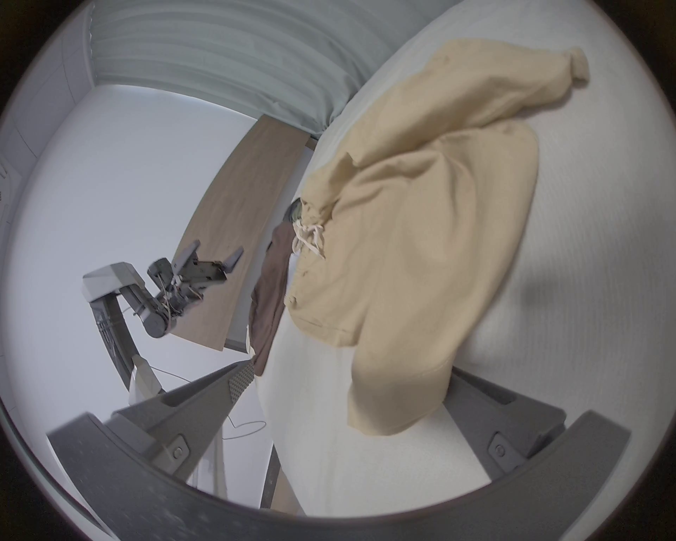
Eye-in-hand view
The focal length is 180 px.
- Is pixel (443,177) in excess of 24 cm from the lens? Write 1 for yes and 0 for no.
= 0
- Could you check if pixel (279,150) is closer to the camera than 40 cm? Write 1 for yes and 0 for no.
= 0
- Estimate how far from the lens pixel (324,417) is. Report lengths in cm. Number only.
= 15.5
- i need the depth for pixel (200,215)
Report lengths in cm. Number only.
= 81.0
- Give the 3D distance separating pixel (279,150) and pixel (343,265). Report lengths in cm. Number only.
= 117.8
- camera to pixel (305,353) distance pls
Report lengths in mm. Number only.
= 241
